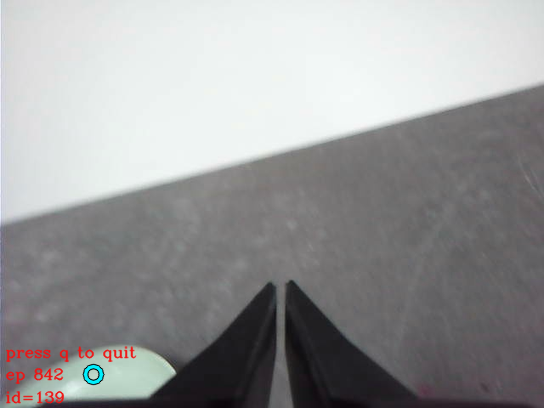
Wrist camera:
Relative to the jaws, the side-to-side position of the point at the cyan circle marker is 164 mm left.
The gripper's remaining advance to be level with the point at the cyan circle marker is 158 mm.
